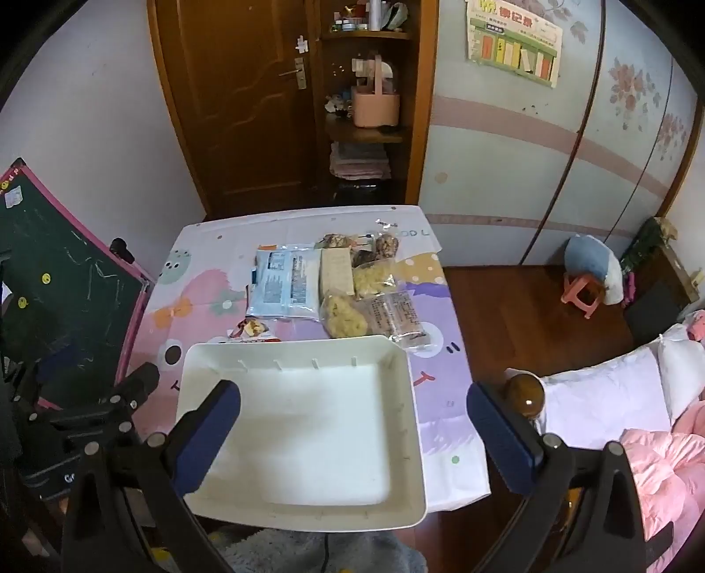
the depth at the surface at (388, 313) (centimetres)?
~42.0 centimetres
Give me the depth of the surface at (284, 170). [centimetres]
~149.2 centimetres
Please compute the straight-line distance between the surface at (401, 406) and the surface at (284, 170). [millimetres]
~1575 millimetres
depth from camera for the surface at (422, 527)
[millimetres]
~720 millimetres
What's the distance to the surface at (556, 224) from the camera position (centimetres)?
~112.7 centimetres
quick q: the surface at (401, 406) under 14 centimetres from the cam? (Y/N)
N
